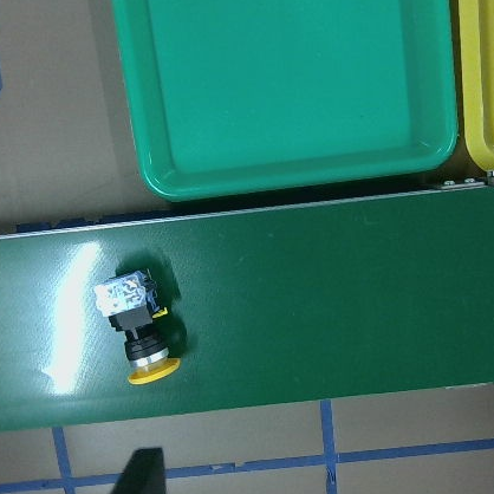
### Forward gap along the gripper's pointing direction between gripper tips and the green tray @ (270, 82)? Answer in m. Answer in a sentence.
The forward distance from the fingertips along the approach axis to the green tray @ (270, 82) is 0.307 m.

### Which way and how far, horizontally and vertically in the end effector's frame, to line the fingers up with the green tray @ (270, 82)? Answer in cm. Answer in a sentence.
It's 2.7 cm to the left and 16.8 cm up in the gripper's frame.

